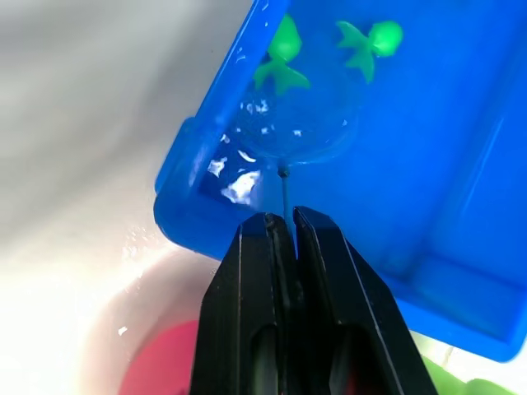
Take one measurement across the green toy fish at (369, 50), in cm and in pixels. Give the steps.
Real size ≈ 2.8 cm
Edge pixels: (369, 33), (369, 82)
Size in the image = 82 - 33 = 49 px
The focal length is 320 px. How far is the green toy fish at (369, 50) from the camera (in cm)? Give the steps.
Distance from the camera = focal length · real size / size in the image = 320 · 2.8 / 49 = 18.3 cm
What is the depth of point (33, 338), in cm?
17.1
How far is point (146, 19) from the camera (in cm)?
17.4
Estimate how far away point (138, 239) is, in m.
0.183
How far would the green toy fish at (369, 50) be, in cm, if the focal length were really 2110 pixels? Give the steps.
Distance from the camera = focal length · real size / size in the image = 2110 · 2.8 / 49 = 120.6 cm
